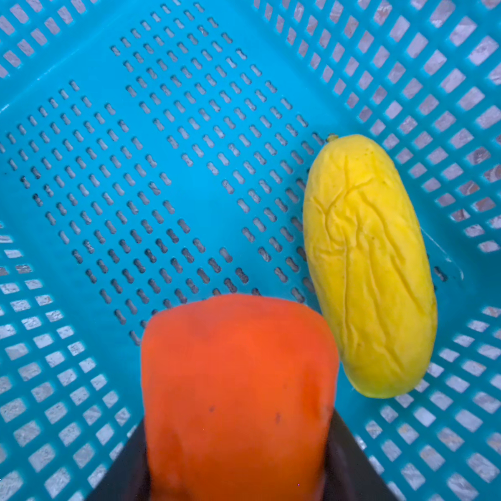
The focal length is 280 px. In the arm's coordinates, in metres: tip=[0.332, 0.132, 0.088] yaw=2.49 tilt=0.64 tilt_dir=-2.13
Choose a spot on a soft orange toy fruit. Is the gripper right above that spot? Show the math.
Soft orange toy fruit: pixel (237, 381)
Going straight down, the gripper lands at: (234, 404)
Gap right in the image ≈ 0.003 m
Gap up in the image ≈ 0.015 m
Image right, in the arm's axes = (cos(yaw), sin(yaw)) = (cos(2.49), sin(2.49)) = (-0.795, 0.606)
Image up, in the arm's axes = (-sin(yaw), cos(yaw)) = (-0.606, -0.795)
Move = gap right · image right + gap up · image up = 0.003 · (-0.795, 0.606) + 0.015 · (-0.606, -0.795) = (-0.011, -0.010) m
Target = tip + move = (0.332, 0.132) + (-0.011, -0.010) = (0.321, 0.122) m
Distance to move = √((-0.011)² + (-0.010)²) = 0.015 m
Lined up (within 0.02 m)? 0.015 < 0.02, so yes
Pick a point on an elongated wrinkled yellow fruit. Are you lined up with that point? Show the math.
Elongated wrinkled yellow fruit: pixel (370, 264)
Going straight down, the gripper lands at: (234, 404)
Gap right in the image ≈ 0.061 m
Gap up in the image ≈ 0.047 m
Image right, in the arm's axes = (cos(yaw), sin(yaw)) = (cos(2.49), sin(2.49)) = (-0.795, 0.606)
Image up, in the arm's axes = (-sin(yaw), cos(yaw)) = (-0.606, -0.795)
Move = gap right · image right + gap up · image up = 0.061 · (-0.795, 0.606) + 0.047 · (-0.606, -0.795) = (-0.077, 0.000) m
Target = tip + move = (0.332, 0.132) + (-0.077, 0.000) = (0.255, 0.132) m
Distance to move = √((-0.077)² + 0.000²) = 0.077 m
Lined up (within 0.02 m)? 0.077 ≥ 0.02, so no
